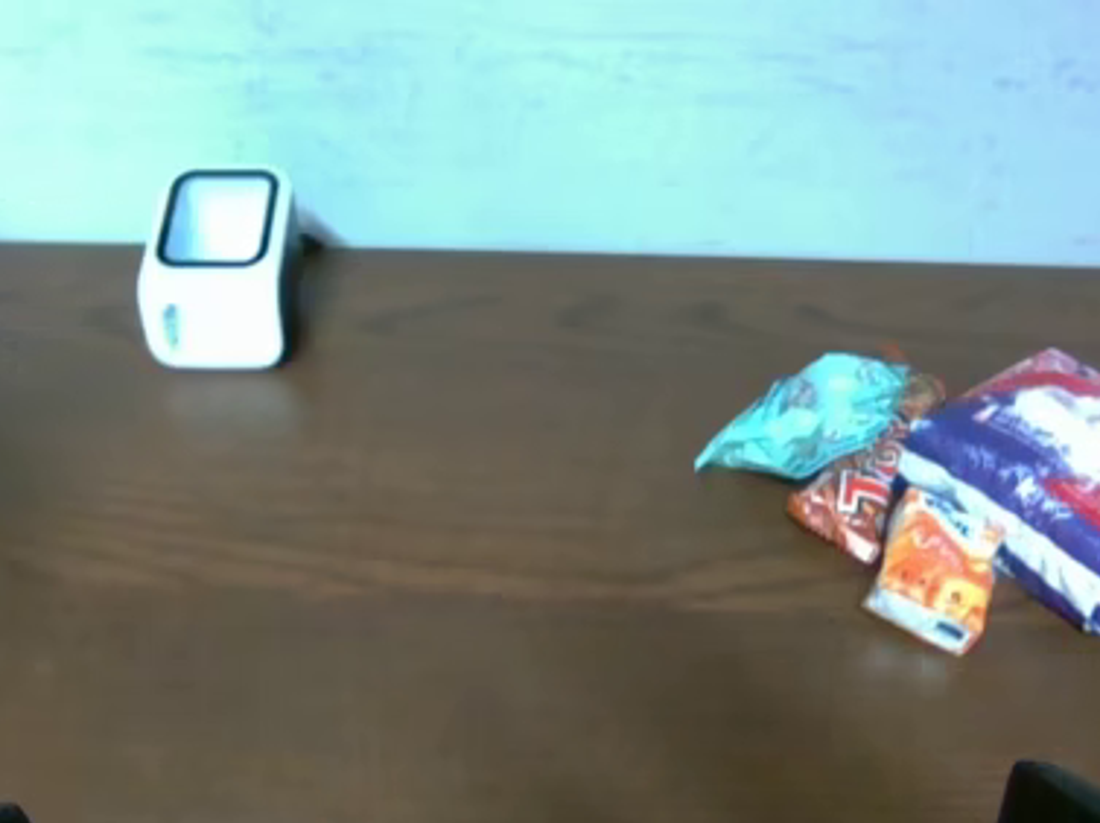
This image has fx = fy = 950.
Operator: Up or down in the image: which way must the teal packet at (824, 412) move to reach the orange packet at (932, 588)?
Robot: Down.
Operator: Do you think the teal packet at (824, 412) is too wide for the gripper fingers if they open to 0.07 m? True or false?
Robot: False.
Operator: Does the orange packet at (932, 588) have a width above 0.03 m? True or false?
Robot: True.
